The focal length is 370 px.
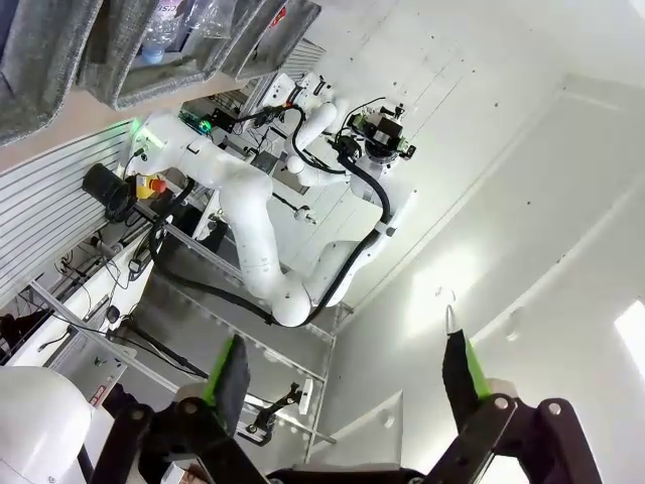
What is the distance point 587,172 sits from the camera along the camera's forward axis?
217.5 cm

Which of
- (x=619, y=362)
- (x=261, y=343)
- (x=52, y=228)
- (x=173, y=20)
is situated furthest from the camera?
(x=261, y=343)

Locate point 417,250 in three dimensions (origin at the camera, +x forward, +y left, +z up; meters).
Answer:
(4.189, -1.064, -0.036)

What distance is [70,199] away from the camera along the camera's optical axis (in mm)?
722

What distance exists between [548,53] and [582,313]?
2.58m

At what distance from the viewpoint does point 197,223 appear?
7.789 ft

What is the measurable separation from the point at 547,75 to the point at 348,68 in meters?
2.01

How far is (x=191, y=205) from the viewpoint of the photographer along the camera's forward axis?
7.337 feet

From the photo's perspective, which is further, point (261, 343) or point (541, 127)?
point (261, 343)

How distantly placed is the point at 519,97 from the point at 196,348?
398.8 cm

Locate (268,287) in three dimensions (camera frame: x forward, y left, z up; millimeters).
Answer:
(984, 158, -110)

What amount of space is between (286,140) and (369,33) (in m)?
1.62

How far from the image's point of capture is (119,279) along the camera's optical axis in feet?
3.59

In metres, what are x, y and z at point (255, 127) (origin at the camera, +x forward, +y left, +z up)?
(2.210, 0.451, 0.760)

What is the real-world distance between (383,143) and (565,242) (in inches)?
79.83

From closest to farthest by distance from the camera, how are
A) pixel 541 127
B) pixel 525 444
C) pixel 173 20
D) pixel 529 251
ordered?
pixel 525 444 < pixel 173 20 < pixel 529 251 < pixel 541 127

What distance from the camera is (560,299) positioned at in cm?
193.6

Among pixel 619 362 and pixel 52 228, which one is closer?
pixel 52 228

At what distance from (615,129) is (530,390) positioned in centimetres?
197.9

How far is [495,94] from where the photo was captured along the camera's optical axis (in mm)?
3092

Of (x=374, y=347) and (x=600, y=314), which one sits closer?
(x=600, y=314)

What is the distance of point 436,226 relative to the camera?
154.10 inches

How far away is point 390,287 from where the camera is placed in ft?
14.40
